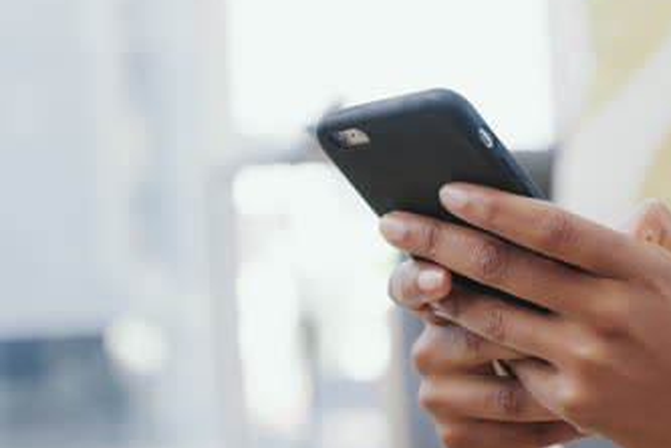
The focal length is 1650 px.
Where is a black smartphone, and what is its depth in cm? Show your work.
Location: (420, 156)
Edge pixels: (329, 114), (543, 198)
Size in the image = √((543 − 329)² + (198 − 114)²) = 230 px
True size ≈ 8.6 cm
Depth = focal length × true size / size in the image = 1650 × 8.6 / 230 = 61.7 cm
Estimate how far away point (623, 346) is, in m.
0.60
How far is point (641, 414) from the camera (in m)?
0.61
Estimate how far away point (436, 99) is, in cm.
58.9
